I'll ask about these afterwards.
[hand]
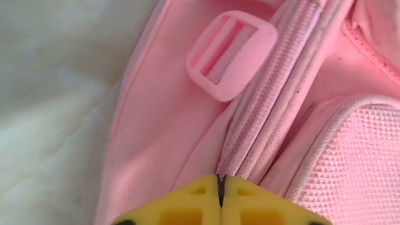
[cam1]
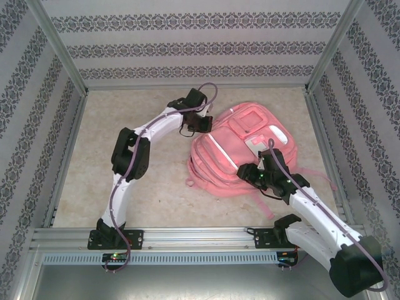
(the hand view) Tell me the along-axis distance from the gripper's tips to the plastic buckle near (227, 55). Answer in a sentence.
The axial distance from the jaws to the plastic buckle near (227, 55) is 0.028 meters.
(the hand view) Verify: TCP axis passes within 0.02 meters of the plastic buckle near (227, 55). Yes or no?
no
